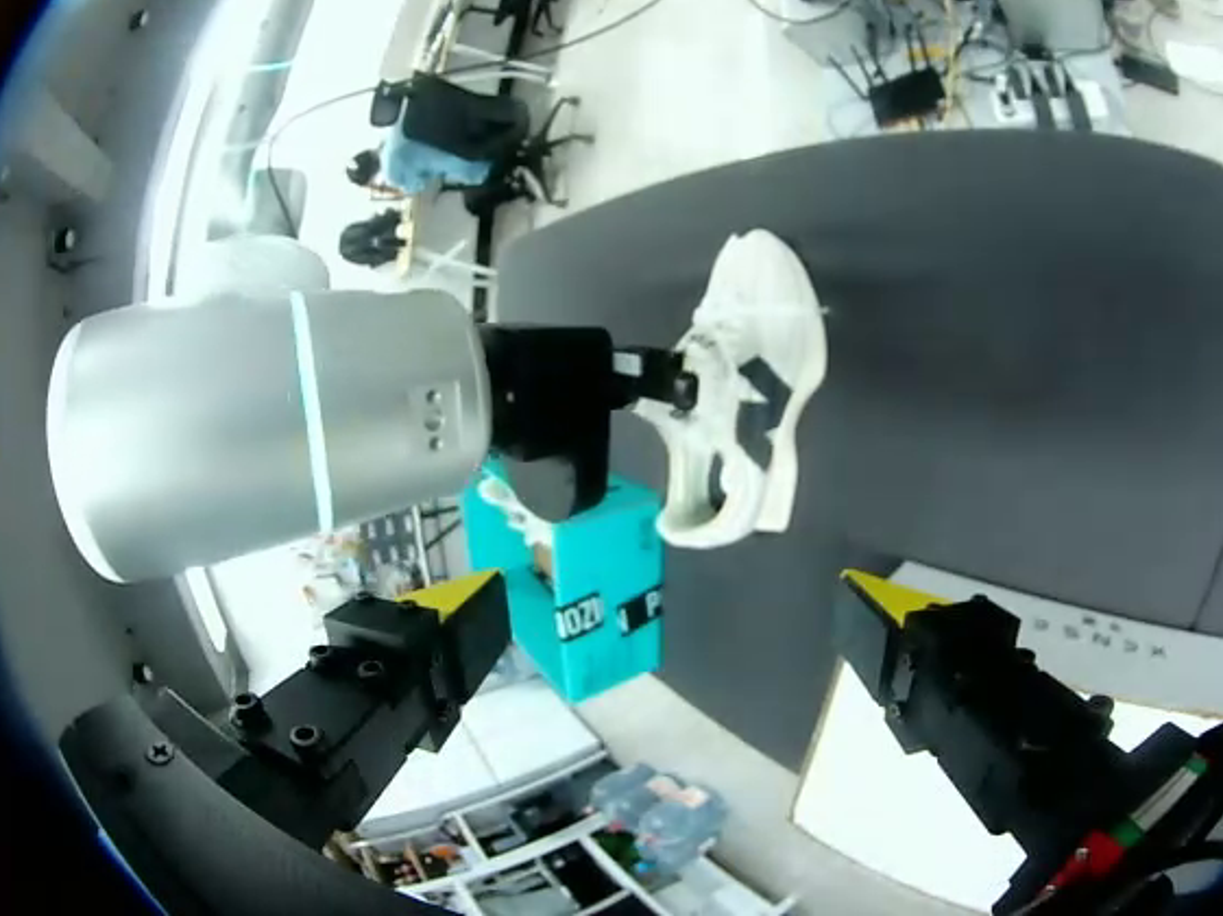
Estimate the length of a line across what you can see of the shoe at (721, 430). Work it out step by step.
Physical span ≈ 28.3 cm
Edge pixels: (694, 545), (768, 233)
Span in pixels = sqrt((768 - 694)^2 + (545 - 233)^2) = 321 px
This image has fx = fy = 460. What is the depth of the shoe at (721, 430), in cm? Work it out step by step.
Distance = focal length * physical span / span in pixels = 460 * 28.3 / 321 = 40.6 cm
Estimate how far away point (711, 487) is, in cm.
42.7
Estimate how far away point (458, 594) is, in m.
0.095
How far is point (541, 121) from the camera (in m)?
2.409
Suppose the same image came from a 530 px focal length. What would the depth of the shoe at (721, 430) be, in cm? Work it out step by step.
Distance = focal length * physical span / span in pixels = 530 * 28.3 / 321 = 46.7 cm
